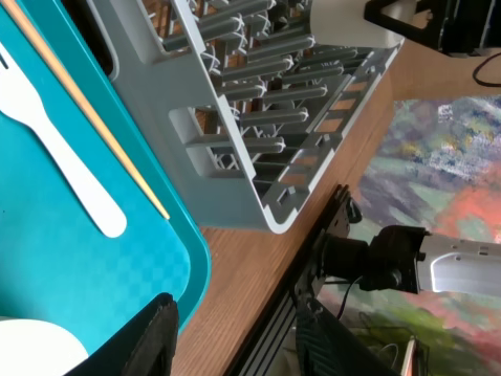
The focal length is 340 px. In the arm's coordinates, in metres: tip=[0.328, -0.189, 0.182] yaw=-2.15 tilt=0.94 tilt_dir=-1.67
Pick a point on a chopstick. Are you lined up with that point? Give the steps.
Chopstick: pixel (114, 148)
Going straight down, the gripper lands at: (5, 225)
Offset right in the picture ≈ 0.076 m
Offset up in the picture ≈ 0.053 m
Picture right, in the arm's axes = (cos(yaw), sin(yaw)) = (cos(-2.15), sin(-2.15)) = (-0.547, -0.837)
Picture up, in the arm's axes = (-sin(yaw), cos(yaw)) = (0.837, -0.547)
Move = offset right × picture right + offset up × picture up = 0.076 × (-0.547, -0.837) + 0.053 × (0.837, -0.547) = (0.003, -0.093) m
New position = tip + move = (0.328, -0.189) + (0.003, -0.093) = (0.331, -0.282) m
Length of the move = √(0.003² + (-0.093)²) = 0.093 m
Lined up (within 0.02 m)? 0.093 ≥ 0.02, so no
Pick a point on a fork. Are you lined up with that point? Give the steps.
Fork: pixel (7, 85)
Going straight down, the gripper lands at: (5, 225)
Offset right in the picture ≈ 0.002 m
Offset up in the picture ≈ 0.088 m
Picture right, in the arm's axes = (cos(yaw), sin(yaw)) = (cos(-2.15), sin(-2.15)) = (-0.547, -0.837)
Picture up, in the arm's axes = (-sin(yaw), cos(yaw)) = (0.837, -0.547)
Move = offset right × picture right + offset up × picture up = 0.002 × (-0.547, -0.837) + 0.088 × (0.837, -0.547) = (0.073, -0.050) m
New position = tip + move = (0.328, -0.189) + (0.073, -0.050) = (0.401, -0.239) m
Length of the move = √(0.073² + (-0.050)²) = 0.088 m
Lined up (within 0.02 m)? 0.088 ≥ 0.02, so no
